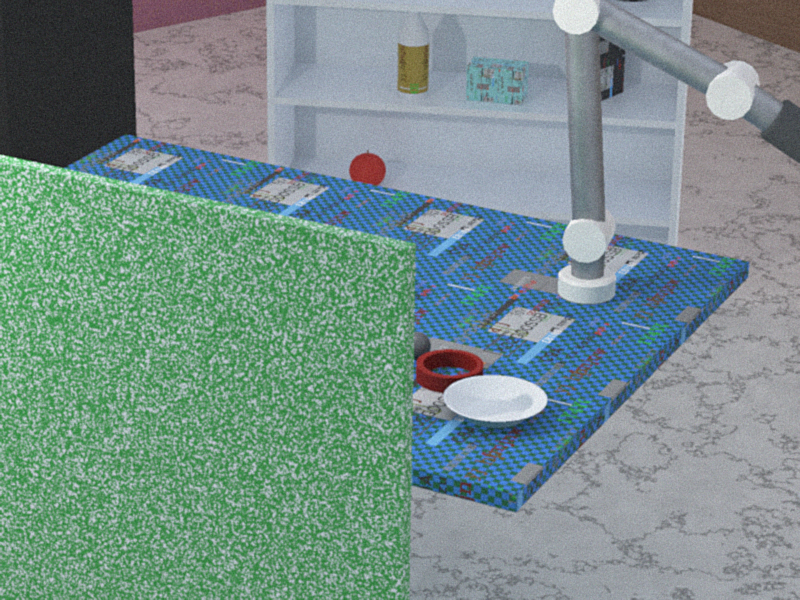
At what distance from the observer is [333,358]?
2.823m

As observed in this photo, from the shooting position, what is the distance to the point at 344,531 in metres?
2.907

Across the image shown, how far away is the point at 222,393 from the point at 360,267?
0.886ft

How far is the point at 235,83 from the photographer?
6.654 metres

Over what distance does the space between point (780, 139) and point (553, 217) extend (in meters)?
1.695

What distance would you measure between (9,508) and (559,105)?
230.1cm

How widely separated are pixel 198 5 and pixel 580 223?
3.621 m

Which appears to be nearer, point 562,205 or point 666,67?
point 666,67

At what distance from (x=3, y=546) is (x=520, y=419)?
2.314 ft

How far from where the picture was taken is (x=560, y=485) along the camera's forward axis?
15.137 ft

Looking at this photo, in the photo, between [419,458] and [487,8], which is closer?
[419,458]

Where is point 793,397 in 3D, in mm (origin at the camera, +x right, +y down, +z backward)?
(786, 195, -4966)

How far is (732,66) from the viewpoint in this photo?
11.682ft

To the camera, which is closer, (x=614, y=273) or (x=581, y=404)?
(x=581, y=404)

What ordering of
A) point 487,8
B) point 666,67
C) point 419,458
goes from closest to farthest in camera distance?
1. point 419,458
2. point 666,67
3. point 487,8

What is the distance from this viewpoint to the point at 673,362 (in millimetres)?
5106

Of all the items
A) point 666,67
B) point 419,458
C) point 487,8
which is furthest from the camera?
point 487,8

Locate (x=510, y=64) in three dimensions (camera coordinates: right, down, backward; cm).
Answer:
(23.1, -49.2, -519.1)

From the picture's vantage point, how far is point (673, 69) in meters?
3.560

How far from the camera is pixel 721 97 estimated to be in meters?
3.537

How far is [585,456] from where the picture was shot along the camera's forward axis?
4.721 meters

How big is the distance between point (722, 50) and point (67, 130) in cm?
277.7

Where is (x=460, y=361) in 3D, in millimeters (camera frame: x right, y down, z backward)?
(86, 87, -3530)
